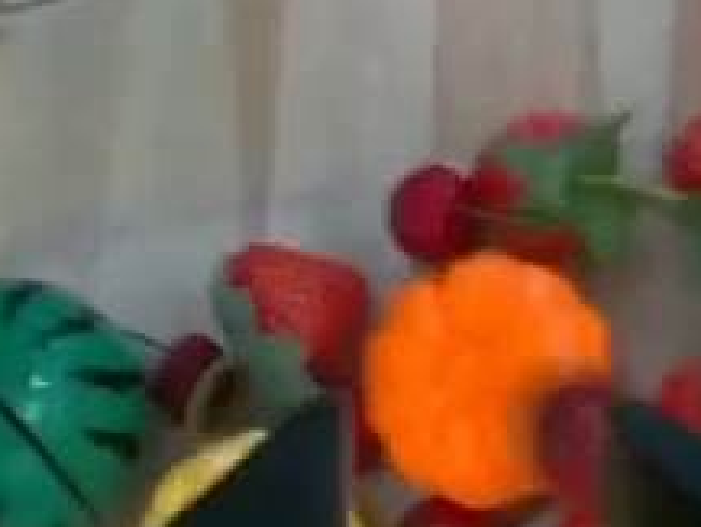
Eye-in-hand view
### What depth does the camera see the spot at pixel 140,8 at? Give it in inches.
approx. 12.4 in

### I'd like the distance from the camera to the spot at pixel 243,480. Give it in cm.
approx. 8.4 cm

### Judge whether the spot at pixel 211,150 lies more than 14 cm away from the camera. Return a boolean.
true

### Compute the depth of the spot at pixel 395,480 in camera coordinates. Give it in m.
approx. 0.222 m

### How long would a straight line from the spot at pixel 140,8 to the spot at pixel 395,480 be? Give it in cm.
approx. 16.9 cm

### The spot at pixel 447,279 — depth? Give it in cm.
approx. 21.7 cm

